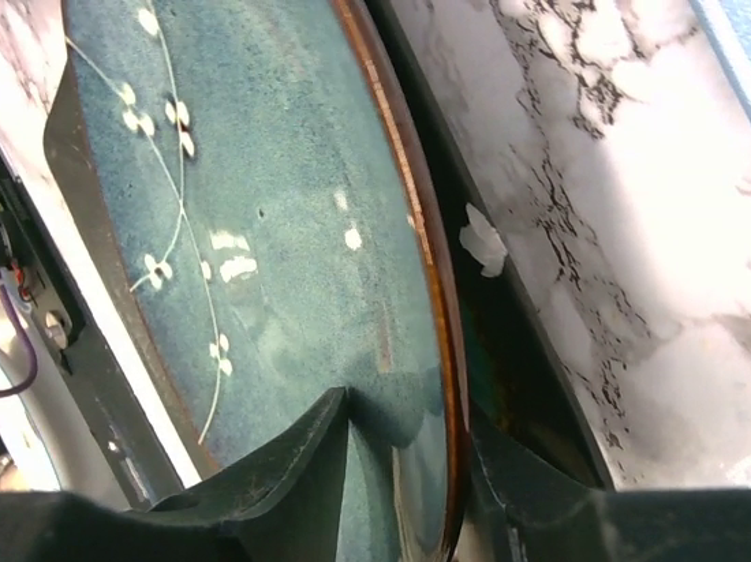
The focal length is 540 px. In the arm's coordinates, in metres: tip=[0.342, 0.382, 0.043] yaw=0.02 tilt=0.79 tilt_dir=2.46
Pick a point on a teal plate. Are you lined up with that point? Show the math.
Teal plate: pixel (254, 205)
Going straight down, the gripper lands at: (398, 400)
Offset right in the image ~ -0.060 m
Offset up in the image ~ 0.047 m
Image right, in the arm's axes = (cos(yaw), sin(yaw)) = (cos(0.02), sin(0.02)) = (1.000, 0.020)
Image up, in the arm's axes = (-sin(yaw), cos(yaw)) = (-0.020, 1.000)
Move = offset right * image right + offset up * image up = -0.060 * (1.000, 0.020) + 0.047 * (-0.020, 1.000) = (-0.061, 0.046) m
Target = tip + move = (0.342, 0.382) + (-0.061, 0.046) = (0.281, 0.428) m
Distance to move = sqrt((-0.061)**2 + 0.046**2) = 0.076 m
Lined up (within 0.02 m)? 0.076 >= 0.02, so no
